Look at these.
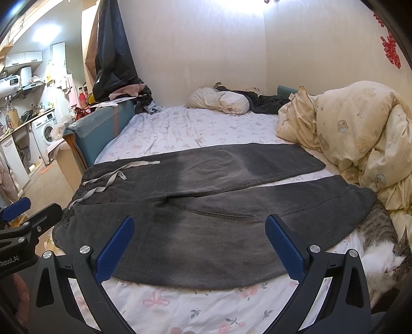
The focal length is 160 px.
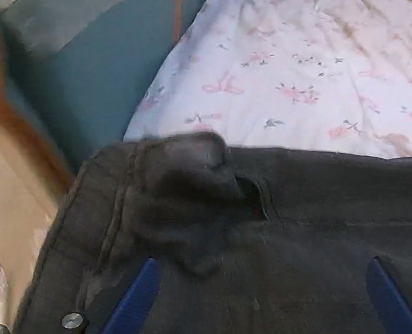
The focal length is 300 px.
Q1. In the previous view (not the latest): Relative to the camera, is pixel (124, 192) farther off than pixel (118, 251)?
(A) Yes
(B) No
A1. (A)

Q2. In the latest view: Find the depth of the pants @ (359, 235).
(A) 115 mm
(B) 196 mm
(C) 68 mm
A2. (B)

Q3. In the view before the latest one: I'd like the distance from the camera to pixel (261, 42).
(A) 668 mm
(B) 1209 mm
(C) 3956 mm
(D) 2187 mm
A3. (B)

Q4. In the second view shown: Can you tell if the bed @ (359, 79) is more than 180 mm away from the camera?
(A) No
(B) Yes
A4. (B)

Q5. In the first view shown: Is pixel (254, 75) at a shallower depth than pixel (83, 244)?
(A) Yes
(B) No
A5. (B)

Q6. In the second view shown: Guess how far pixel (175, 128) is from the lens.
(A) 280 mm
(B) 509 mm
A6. (A)

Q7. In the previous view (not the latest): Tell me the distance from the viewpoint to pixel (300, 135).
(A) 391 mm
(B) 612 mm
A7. (B)

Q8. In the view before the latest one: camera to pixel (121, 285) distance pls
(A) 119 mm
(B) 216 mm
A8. (B)

